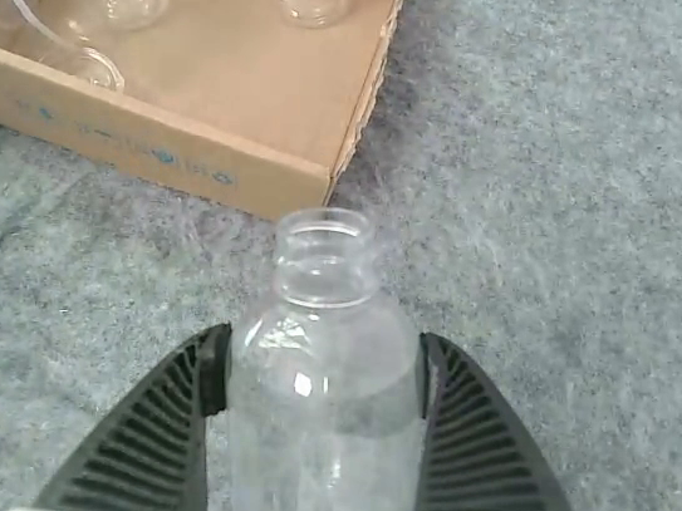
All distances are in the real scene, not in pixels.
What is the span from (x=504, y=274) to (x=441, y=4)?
172 mm

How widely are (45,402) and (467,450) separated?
0.584 ft

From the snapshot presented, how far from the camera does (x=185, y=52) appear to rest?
296 millimetres

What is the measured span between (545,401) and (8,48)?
28.1cm

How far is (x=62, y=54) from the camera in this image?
270mm

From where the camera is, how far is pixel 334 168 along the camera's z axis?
0.206m

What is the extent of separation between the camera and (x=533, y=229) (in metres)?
0.284

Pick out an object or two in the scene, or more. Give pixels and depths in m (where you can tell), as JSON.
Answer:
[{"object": "cardboard box", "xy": [145, 143], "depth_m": 0.217}, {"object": "clear bottle", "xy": [324, 285]}]

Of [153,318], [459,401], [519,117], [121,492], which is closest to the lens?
[121,492]

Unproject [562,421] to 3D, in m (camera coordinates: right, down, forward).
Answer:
(0.095, 0.072, 0.247)

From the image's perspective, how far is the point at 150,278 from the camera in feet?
0.783

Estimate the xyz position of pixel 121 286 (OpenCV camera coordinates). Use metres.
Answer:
(-0.092, 0.013, 0.235)

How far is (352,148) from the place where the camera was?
0.219 m

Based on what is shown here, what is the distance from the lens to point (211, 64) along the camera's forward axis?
0.295 meters

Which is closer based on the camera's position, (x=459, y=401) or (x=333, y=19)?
(x=459, y=401)

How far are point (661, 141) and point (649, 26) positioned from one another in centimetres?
8.7

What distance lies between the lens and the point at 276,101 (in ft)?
0.958

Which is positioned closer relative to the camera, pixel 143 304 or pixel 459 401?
pixel 459 401
